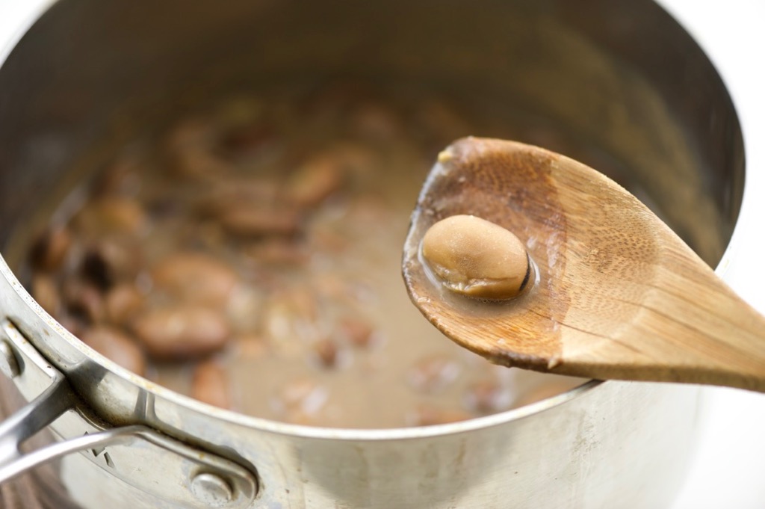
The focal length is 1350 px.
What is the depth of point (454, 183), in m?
0.267
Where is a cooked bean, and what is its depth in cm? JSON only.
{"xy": [477, 258], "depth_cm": 25.1}
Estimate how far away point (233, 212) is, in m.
0.334
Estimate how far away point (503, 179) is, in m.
0.266
